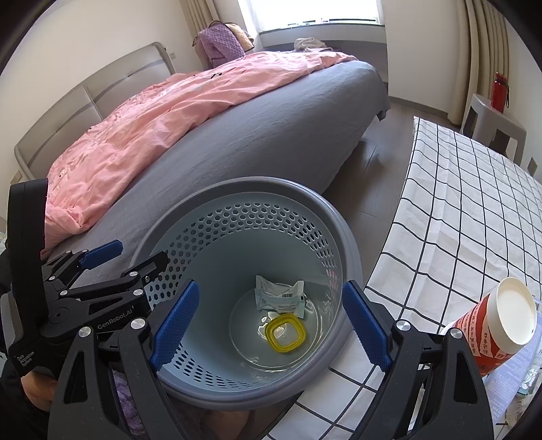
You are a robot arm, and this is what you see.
**Question:** Give the 3D distance separating the spot at column 214, row 349 and the spot at column 331, row 225. Use a full sentence.
**Answer:** The segment joining the spot at column 214, row 349 and the spot at column 331, row 225 has a length of 28.7 cm.

**Question:** camera to the spot at column 331, row 225 distance pls
Use a full sentence.
**Answer:** The camera sees the spot at column 331, row 225 at a depth of 19.9 cm.

**Question:** What's the range from the camera to the spot at column 327, row 162? Use a full sentence.
**Answer:** Seen from the camera, the spot at column 327, row 162 lies at a depth of 53.8 cm.

